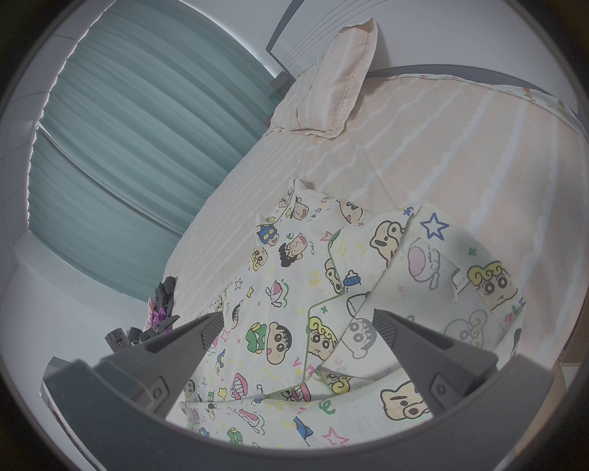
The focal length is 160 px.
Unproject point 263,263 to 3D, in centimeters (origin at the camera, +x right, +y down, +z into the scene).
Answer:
(-5.5, 5.1, 28.6)

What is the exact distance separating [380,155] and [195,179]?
1.54 meters

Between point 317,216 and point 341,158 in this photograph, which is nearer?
point 317,216

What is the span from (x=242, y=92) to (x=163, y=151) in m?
0.85

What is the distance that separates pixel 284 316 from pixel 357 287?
104 mm

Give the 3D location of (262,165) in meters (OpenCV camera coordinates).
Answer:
(-0.129, -0.288, 0.614)

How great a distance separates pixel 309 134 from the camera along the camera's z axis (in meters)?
0.46

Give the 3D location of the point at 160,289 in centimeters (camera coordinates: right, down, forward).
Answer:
(-69.5, 27.8, 64.8)

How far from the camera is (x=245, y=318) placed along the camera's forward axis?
9.84 inches

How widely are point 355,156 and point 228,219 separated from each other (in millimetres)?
476

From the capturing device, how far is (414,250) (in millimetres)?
136

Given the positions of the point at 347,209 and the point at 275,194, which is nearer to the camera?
the point at 347,209

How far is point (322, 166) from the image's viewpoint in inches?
12.64

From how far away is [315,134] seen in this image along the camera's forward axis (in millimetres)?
425

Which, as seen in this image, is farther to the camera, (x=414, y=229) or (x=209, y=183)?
(x=209, y=183)

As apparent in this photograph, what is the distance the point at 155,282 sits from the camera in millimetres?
1664

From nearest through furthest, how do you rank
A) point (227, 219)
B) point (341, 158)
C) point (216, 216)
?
point (341, 158), point (227, 219), point (216, 216)

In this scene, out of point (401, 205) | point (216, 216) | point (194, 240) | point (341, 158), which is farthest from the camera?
point (194, 240)

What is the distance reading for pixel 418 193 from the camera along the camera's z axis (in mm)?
168

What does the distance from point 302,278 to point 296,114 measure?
1.833 ft

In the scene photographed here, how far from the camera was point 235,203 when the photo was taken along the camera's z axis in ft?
1.95

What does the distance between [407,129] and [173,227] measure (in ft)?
6.29

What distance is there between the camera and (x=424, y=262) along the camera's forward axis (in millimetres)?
126
